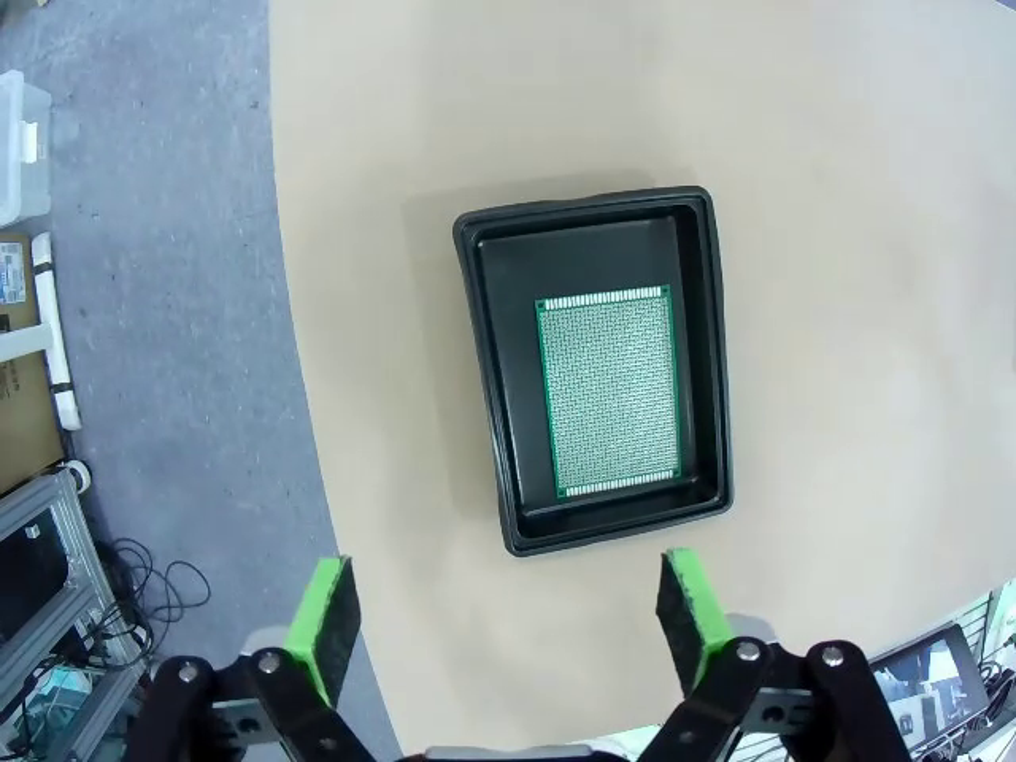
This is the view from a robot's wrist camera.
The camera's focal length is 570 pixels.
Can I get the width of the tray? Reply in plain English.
Edge to edge, the tray spans 13.4 centimeters.
